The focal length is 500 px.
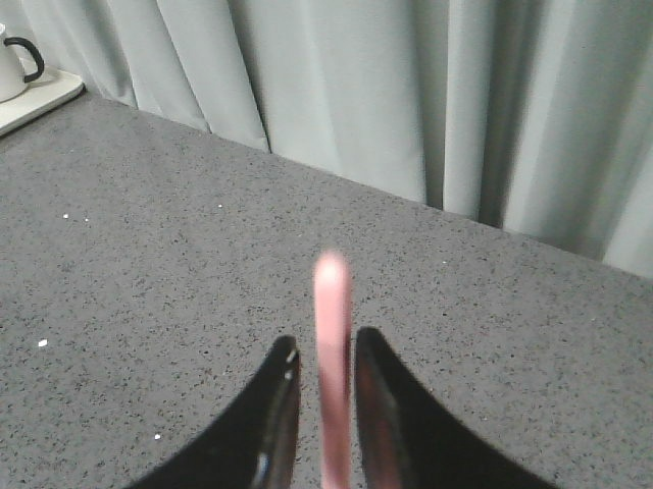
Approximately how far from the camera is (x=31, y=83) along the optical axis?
750mm

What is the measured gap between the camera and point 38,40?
748 millimetres

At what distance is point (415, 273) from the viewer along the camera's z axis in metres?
0.424

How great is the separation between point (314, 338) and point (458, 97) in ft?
0.728

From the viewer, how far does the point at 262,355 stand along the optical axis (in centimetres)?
37.9

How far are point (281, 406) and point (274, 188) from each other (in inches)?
17.86

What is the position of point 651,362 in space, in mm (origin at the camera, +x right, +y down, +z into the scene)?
(224, 88, 346)

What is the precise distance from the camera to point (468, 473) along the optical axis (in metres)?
0.062

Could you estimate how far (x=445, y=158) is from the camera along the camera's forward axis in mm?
451

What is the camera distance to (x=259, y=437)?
0.072m

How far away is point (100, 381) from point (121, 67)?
45.2 centimetres

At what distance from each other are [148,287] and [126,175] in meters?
0.186

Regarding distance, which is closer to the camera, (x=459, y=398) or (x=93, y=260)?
(x=459, y=398)

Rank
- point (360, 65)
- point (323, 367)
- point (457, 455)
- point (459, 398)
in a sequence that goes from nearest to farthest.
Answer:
point (457, 455)
point (323, 367)
point (459, 398)
point (360, 65)

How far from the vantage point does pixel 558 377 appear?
1.129 feet

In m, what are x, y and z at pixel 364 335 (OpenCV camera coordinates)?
(0.009, 0.022, 0.110)

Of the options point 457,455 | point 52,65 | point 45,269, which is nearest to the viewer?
point 457,455

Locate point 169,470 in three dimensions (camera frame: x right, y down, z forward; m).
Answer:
(-0.020, 0.030, 0.065)

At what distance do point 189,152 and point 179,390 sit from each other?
0.314m

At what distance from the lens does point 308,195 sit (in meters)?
0.514

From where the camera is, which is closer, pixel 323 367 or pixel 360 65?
pixel 323 367

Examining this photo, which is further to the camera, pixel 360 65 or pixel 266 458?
pixel 360 65

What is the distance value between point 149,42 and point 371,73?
11.07 inches
